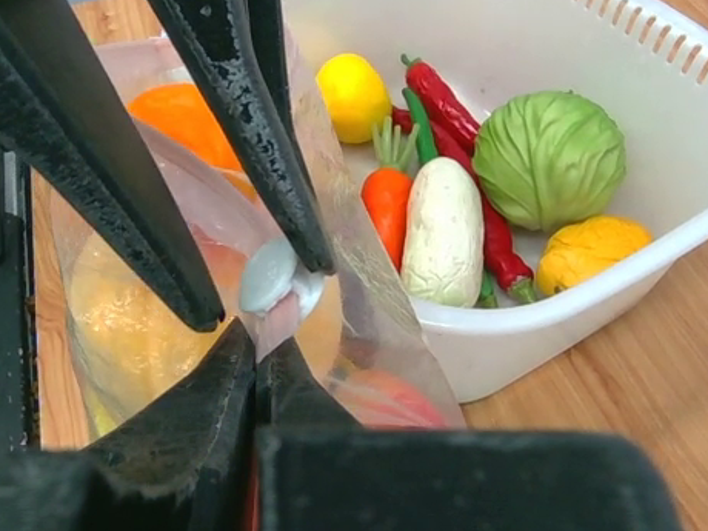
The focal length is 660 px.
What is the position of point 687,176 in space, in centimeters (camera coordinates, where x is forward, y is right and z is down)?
(42.9, 20.5, -5.5)

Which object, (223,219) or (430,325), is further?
(430,325)

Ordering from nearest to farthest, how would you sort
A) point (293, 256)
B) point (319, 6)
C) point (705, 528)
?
point (293, 256) → point (705, 528) → point (319, 6)

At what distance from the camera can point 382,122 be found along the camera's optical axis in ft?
1.771

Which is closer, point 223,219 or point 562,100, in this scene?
point 223,219

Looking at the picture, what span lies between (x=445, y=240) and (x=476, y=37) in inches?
8.46

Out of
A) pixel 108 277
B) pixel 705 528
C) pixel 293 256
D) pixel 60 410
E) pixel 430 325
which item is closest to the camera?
pixel 293 256

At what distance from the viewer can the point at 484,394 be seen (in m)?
0.421

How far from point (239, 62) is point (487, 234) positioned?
40.0 centimetres

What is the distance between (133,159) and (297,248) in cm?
3.0

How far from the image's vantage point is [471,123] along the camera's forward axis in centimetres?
54.2

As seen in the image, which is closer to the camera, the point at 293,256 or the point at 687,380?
the point at 293,256

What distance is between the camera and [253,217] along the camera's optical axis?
14.6 centimetres

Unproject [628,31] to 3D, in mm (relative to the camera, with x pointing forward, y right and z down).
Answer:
(446, 177, -153)

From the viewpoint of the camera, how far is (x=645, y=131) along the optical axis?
0.457 m

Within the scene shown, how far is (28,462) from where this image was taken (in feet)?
0.106

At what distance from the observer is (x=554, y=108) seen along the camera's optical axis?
446mm

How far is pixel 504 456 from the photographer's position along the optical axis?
0.035 meters

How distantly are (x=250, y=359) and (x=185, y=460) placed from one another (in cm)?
4.6

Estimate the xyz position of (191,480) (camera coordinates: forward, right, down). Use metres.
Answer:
(0.063, -0.016, 0.021)

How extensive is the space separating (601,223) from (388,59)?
0.806 ft

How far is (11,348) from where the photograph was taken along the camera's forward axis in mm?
454

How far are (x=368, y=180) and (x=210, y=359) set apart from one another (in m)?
0.392
